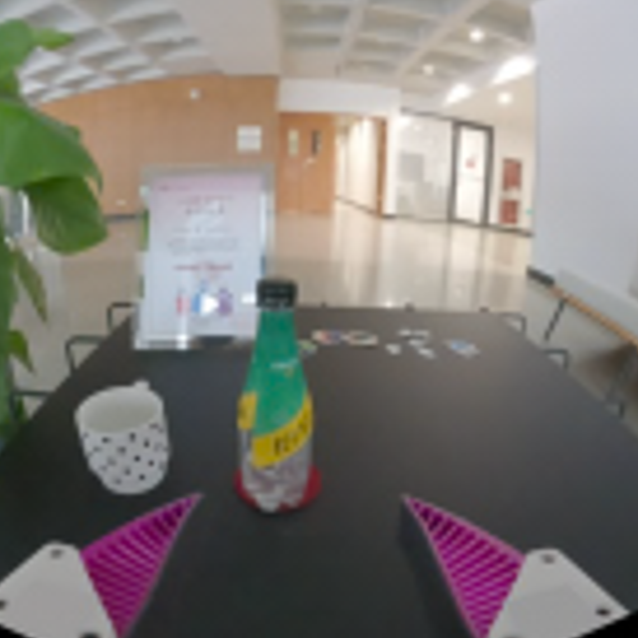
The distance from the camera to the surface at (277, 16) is 3.80 m.
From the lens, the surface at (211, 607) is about 0.24 m away.
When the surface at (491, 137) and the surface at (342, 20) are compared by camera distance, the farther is the surface at (491, 137).
